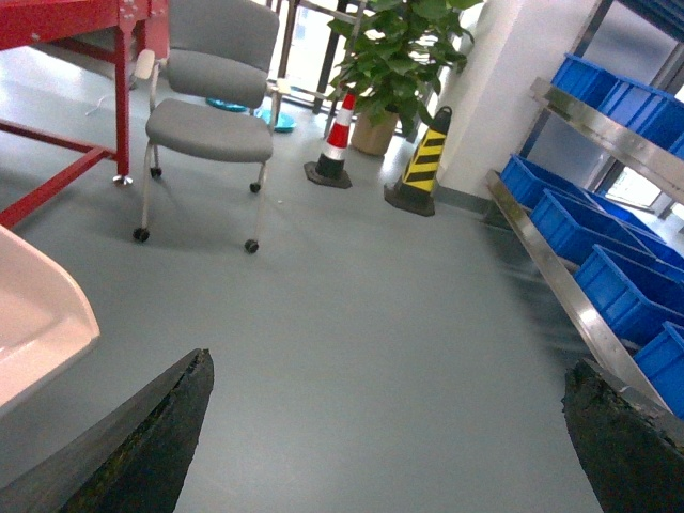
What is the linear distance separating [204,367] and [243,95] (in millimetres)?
1994

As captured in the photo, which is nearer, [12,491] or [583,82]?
[12,491]

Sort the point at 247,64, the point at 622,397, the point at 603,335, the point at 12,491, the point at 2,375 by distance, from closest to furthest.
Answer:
the point at 12,491
the point at 622,397
the point at 2,375
the point at 603,335
the point at 247,64

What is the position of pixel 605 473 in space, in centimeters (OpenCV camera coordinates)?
(5.1, 4.2, 8.5)

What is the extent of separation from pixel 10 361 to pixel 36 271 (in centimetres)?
4.6

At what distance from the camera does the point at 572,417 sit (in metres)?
0.097

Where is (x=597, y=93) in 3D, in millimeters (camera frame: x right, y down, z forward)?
(1103, -761, 1882)

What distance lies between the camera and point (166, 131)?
155.5 cm

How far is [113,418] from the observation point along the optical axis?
7.6 centimetres

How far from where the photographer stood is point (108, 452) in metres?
0.067

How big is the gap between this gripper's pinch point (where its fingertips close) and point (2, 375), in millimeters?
205

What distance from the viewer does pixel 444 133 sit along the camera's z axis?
2.517 meters

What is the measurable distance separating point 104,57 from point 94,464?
80.77 inches

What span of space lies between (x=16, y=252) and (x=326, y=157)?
246.7 centimetres

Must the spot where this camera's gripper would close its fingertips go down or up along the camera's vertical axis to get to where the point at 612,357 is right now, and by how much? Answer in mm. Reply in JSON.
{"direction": "down", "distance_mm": 301}

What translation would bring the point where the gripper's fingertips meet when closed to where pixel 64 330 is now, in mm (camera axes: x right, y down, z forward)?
(-159, 12, 121)

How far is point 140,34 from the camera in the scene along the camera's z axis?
1.796 m

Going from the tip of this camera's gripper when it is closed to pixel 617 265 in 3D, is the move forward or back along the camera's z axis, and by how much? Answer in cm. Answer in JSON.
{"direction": "forward", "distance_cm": 157.6}

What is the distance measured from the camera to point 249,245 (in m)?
1.875

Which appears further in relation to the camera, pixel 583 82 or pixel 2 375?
pixel 583 82

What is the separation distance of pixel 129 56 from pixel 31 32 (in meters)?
0.618

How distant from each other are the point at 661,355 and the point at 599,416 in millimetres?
1584

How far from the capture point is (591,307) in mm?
1623

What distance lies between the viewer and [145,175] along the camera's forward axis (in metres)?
1.659

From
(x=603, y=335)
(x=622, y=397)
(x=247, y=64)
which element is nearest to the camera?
(x=622, y=397)

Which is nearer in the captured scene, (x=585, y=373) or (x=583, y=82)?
(x=585, y=373)

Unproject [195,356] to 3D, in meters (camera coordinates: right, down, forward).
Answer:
(-0.034, 0.020, 0.093)
